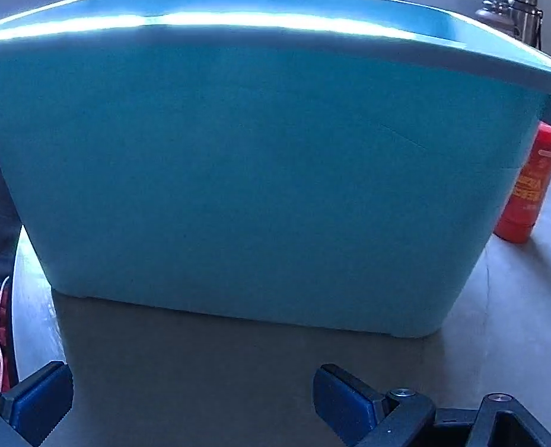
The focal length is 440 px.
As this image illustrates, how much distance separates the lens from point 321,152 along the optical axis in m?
0.186

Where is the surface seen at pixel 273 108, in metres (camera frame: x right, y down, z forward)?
(0.000, -0.046, 0.174)

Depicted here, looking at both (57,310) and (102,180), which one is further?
(57,310)

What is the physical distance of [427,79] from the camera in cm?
15.8

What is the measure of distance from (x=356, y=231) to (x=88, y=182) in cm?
13.3

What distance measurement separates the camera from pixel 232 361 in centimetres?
24.4

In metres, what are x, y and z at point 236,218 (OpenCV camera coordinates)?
(-0.018, -0.003, 0.213)

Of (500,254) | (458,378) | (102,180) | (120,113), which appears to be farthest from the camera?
(500,254)

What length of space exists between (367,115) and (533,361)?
0.208m

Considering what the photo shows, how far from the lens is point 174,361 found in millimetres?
240

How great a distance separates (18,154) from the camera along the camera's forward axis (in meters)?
0.200

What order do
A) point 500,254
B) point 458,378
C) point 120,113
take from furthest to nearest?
1. point 500,254
2. point 458,378
3. point 120,113

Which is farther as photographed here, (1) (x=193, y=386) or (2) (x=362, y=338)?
(2) (x=362, y=338)

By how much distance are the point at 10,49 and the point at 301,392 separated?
22.2 centimetres

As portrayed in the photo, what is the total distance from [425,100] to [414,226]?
0.216 feet

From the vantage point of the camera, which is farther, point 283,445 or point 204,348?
point 204,348

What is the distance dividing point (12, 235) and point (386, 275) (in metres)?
0.792

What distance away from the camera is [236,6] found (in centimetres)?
33.8

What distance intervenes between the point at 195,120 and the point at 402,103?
3.31 inches

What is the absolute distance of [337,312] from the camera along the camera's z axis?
25.1 centimetres

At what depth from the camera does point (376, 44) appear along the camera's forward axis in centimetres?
14.7

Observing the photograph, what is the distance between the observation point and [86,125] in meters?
0.185

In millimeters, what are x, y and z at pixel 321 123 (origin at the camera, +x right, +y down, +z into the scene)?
(19, -40, 176)
